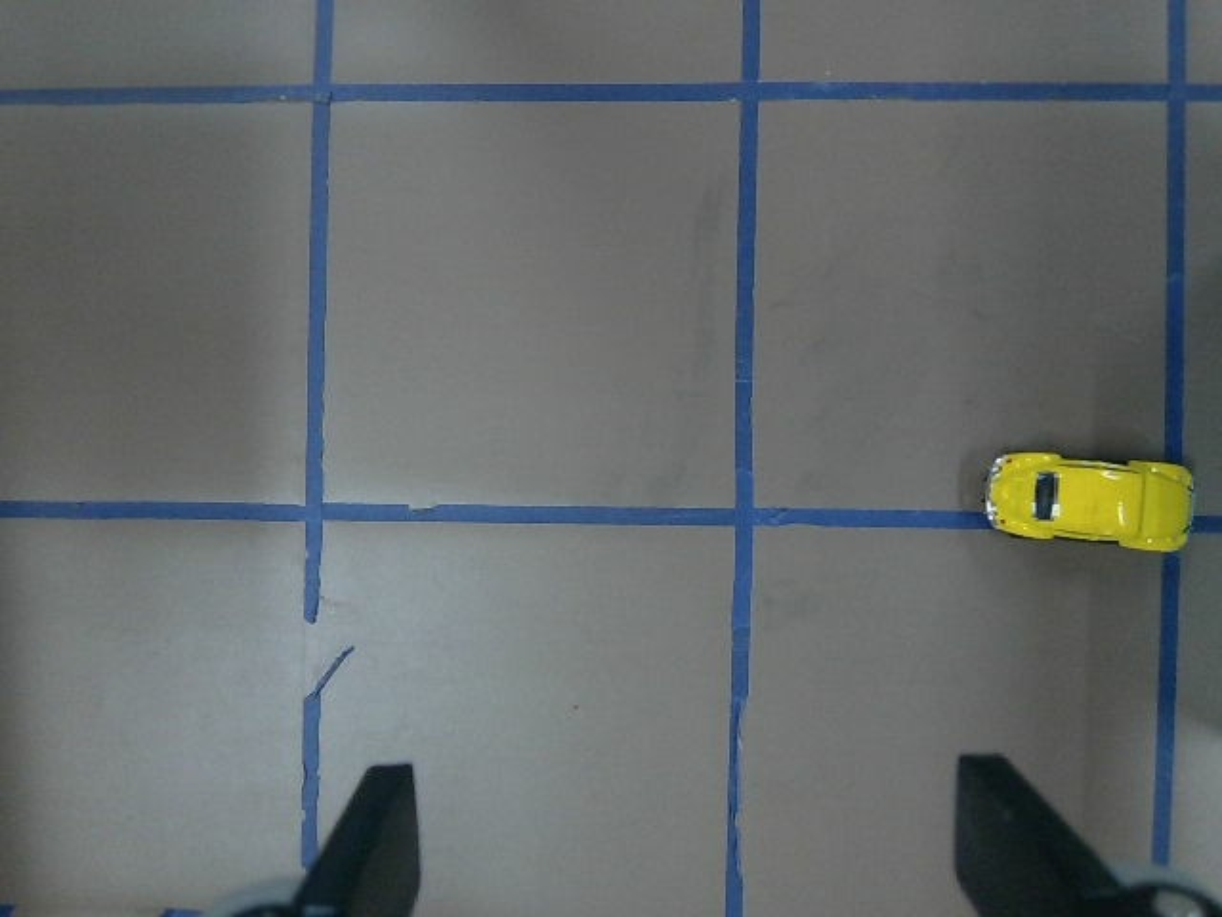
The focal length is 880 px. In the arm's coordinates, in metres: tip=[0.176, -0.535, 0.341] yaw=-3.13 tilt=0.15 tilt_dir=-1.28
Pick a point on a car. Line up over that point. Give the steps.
Car: at (1041, 495)
Spot straight below the gripper: (664, 588)
Offset right in the image ≈ 0.203 m
Offset up in the image ≈ 0.050 m
Image right, in the arm's axes = (cos(yaw), sin(yaw)) = (cos(-3.13), sin(-3.13)) = (-1.000, -0.012)
Image up, in the arm's axes = (-sin(yaw), cos(yaw)) = (0.012, -1.000)
Move = offset right · image right + offset up · image up = 0.203 · (-1.000, -0.012) + 0.050 · (0.012, -1.000) = (-0.202, -0.052) m
New position = tip + move = (0.176, -0.535) + (-0.202, -0.052) = (-0.026, -0.587) m
Length of the move = √((-0.202)² + (-0.052)²) = 0.209 m
Lined up before moving (within 0.02 m)? 0.209 ≥ 0.02, so no
